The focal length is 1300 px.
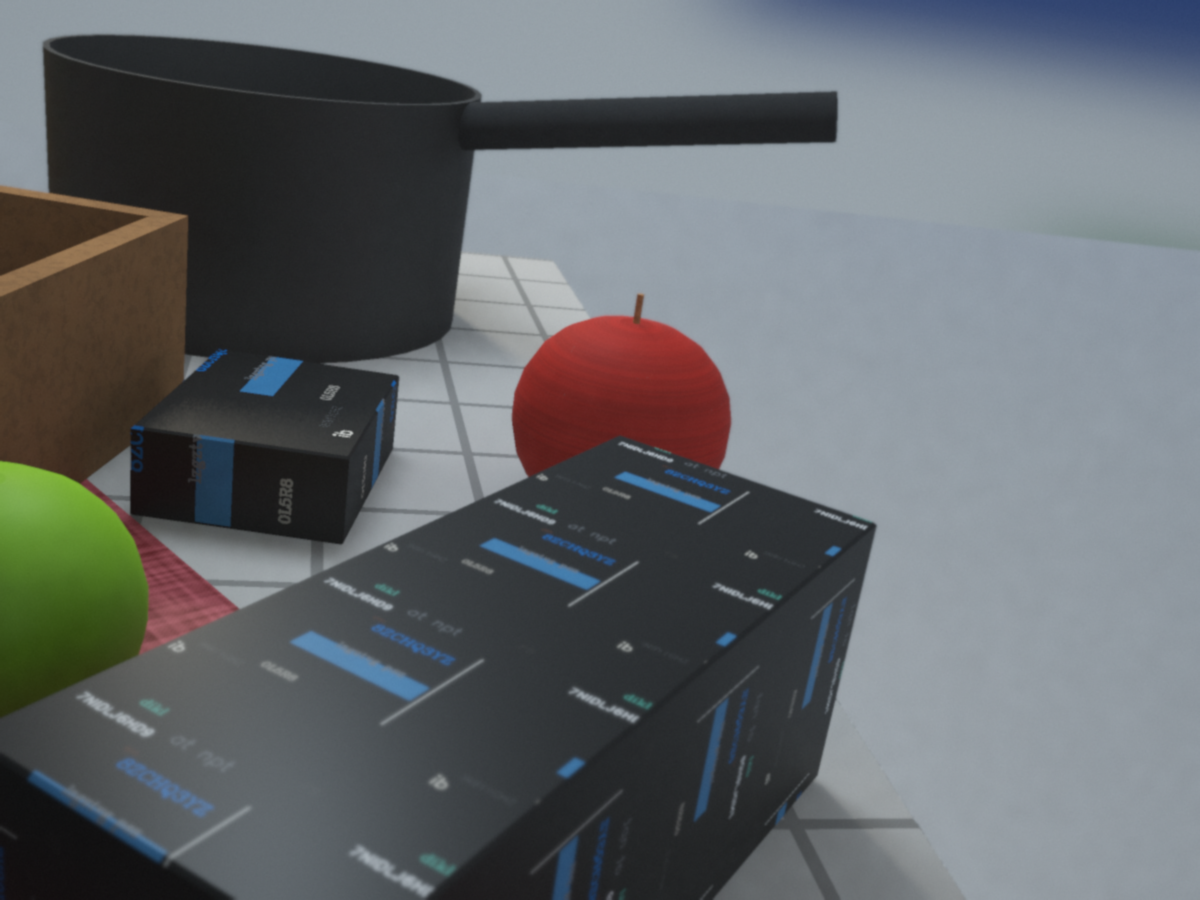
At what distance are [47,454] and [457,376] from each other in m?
0.217

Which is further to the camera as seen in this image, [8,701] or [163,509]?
[163,509]

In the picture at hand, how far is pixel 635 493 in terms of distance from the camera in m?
0.300

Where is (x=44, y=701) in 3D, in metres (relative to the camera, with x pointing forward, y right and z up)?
(0.193, -0.083, -0.037)

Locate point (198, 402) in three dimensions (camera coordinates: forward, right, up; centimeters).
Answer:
(42.9, -13.3, 1.6)

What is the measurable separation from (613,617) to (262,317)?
0.362 metres

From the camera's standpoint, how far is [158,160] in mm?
534

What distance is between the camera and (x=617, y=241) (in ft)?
13.086

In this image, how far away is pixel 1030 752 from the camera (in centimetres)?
155.4

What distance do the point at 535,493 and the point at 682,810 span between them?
0.266 ft

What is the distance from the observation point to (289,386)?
45.6 centimetres

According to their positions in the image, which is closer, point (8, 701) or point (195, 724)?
point (195, 724)

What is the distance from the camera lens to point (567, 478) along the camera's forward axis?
0.303m

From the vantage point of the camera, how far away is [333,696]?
0.205 meters

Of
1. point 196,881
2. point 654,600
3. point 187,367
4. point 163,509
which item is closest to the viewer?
point 196,881

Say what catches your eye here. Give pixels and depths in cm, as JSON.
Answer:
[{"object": "box", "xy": [265, 446], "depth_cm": 40.4}]

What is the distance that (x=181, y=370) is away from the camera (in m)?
0.500

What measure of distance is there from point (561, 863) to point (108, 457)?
0.303 meters
